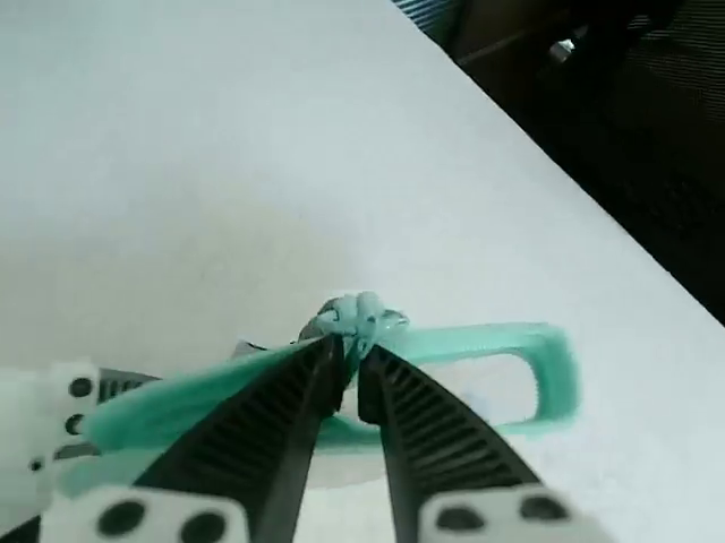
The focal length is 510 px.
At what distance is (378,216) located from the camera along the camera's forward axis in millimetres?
367

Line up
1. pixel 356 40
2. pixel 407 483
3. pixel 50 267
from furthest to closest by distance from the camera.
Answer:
pixel 356 40, pixel 50 267, pixel 407 483

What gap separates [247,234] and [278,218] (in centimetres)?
2.4

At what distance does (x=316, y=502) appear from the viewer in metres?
0.29

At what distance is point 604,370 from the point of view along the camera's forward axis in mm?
371

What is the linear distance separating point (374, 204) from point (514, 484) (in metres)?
0.30

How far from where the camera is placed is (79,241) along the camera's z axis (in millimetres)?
311

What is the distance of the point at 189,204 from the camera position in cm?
33.5

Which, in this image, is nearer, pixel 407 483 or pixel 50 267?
pixel 407 483

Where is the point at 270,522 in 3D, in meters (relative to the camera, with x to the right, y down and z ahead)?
(-0.016, 0.040, 0.082)

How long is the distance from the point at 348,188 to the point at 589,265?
19.6 centimetres

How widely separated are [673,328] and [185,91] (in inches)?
15.98

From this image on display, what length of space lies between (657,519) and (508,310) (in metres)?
0.17

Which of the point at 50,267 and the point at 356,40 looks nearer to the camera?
the point at 50,267

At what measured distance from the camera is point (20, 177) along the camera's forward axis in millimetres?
315

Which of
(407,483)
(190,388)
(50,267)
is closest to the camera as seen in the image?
(407,483)

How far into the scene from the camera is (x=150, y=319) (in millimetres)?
305

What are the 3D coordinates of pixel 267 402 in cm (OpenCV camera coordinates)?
(-2.1, 2.7, 10.5)

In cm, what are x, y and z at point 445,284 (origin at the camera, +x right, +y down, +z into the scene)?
(5.2, 0.9, 36.1)

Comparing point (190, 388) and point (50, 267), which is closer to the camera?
point (190, 388)

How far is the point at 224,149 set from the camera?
355 mm

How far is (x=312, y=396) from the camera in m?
0.11

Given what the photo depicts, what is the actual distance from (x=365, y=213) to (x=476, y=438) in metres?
0.28
